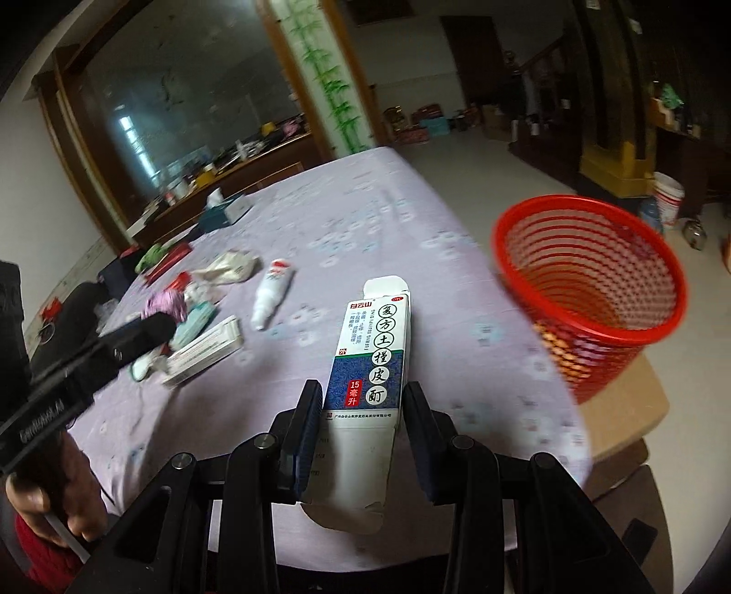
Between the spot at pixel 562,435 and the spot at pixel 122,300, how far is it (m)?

1.015m.

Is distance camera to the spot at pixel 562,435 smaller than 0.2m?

Yes.

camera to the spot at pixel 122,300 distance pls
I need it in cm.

64.3cm.

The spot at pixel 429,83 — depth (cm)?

320.4cm.

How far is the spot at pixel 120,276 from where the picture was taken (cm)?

112.5cm.

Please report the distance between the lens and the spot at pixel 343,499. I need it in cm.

8.2cm.

